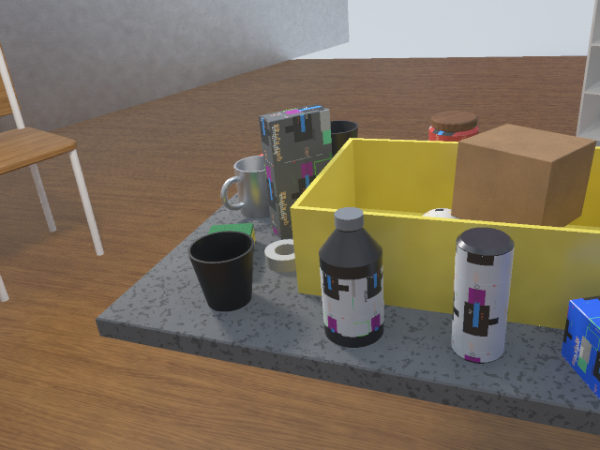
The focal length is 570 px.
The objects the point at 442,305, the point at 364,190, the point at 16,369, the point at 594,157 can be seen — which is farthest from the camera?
the point at 16,369

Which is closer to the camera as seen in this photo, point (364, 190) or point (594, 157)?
point (594, 157)

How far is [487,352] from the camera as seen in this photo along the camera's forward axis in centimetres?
56.7

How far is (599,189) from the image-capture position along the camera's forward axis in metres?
0.78

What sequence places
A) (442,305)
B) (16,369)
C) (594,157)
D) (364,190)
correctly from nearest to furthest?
(442,305) < (594,157) < (364,190) < (16,369)

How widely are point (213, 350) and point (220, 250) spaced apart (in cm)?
13.3

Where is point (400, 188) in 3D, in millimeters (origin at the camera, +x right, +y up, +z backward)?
(158, 57, -885)

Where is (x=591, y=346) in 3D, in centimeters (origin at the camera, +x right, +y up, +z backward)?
(27.0, -11.3, -52.4)

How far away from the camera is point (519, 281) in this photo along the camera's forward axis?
0.61 meters

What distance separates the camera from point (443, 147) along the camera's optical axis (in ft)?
2.73

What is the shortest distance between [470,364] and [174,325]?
1.120 feet

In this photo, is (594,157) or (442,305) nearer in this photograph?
(442,305)

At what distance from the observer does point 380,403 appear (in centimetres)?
139.6

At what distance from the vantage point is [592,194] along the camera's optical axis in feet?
2.58

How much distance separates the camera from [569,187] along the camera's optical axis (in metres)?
0.66

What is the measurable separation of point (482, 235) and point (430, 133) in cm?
40.4

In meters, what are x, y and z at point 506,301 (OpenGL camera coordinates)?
(0.201, -0.074, -0.550)

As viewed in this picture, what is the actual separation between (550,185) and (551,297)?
122mm

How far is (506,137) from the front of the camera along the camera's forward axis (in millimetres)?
690

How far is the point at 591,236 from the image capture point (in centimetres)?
56.1

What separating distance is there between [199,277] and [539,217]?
1.310ft

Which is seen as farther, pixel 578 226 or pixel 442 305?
pixel 578 226

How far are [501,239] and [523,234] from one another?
6.5 cm
